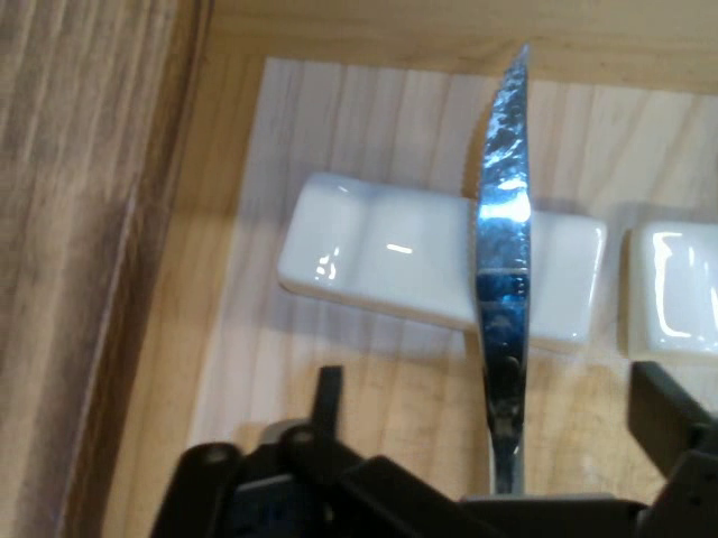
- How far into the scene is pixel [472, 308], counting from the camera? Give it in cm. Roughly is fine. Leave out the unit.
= 22
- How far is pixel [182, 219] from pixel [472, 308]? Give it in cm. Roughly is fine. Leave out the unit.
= 12
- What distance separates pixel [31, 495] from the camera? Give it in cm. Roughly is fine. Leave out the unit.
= 14
